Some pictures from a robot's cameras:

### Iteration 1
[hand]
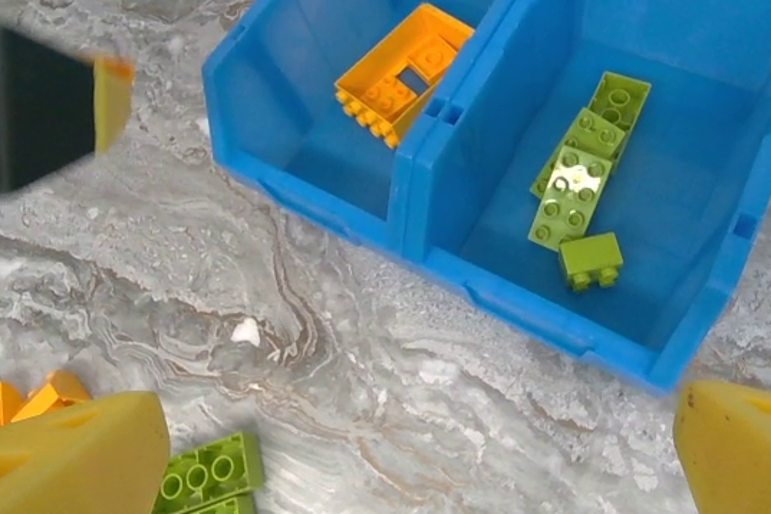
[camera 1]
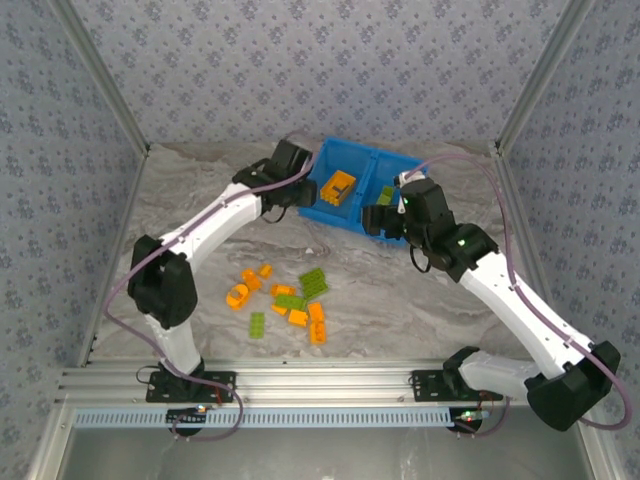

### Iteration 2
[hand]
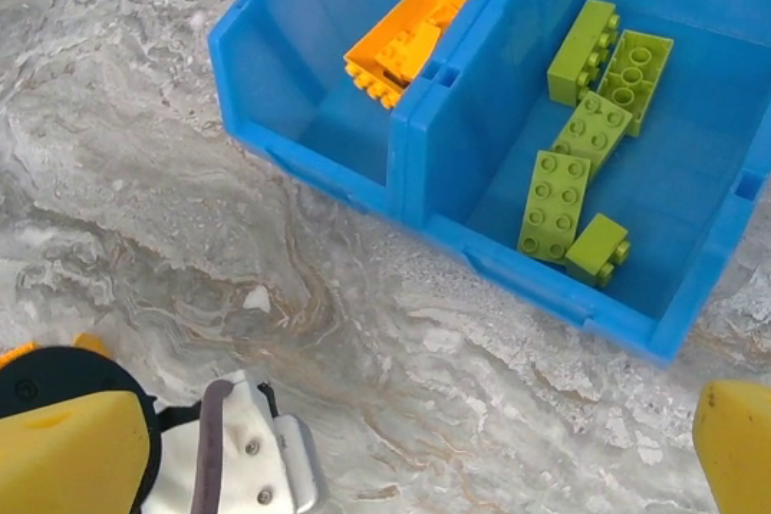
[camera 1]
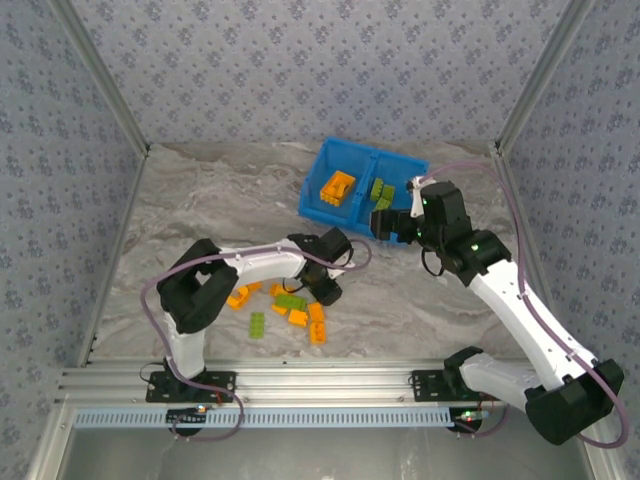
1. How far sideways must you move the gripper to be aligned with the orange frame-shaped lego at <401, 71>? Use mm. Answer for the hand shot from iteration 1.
left by 10mm
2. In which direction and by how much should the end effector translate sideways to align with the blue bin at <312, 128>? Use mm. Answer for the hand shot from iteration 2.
left by 78mm
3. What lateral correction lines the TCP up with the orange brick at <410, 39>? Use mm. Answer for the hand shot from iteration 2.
left by 3mm
